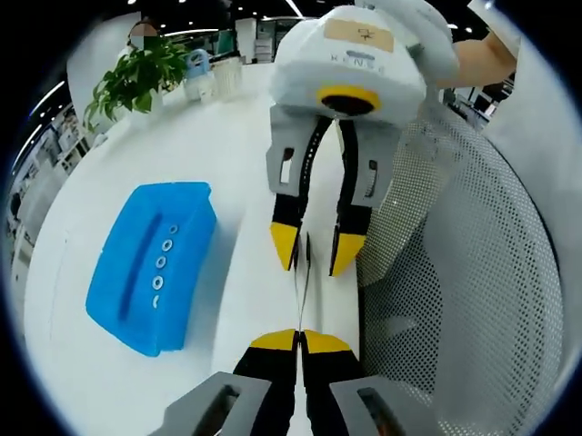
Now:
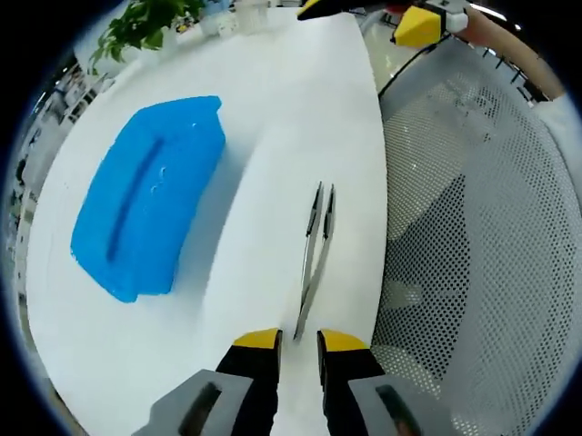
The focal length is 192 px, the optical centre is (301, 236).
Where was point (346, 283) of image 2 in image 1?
[330, 326]
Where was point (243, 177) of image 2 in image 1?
[235, 249]
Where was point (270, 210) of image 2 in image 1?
[260, 275]
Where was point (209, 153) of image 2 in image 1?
[205, 230]
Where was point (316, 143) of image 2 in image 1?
hidden
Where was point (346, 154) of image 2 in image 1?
[317, 219]
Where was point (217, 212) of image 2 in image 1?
[217, 280]
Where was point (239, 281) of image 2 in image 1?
[242, 334]
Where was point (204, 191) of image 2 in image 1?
[203, 262]
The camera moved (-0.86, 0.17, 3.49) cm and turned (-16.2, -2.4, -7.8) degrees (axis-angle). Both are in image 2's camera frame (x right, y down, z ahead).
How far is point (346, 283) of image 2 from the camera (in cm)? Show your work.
Same point in image 1: (330, 326)
Lens distortion: too large to triangulate
Depth ≈ 13.7 cm
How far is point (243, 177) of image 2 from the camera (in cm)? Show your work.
Same point in image 1: (235, 249)
Lens distortion: small
Without the rotation = (235, 249) rotated by (16.2, 2.4, 7.8) degrees = (245, 186)
Parallax in y = 186 - 177 = 9 px, too small to triangulate
Depth ≈ 15.7 cm
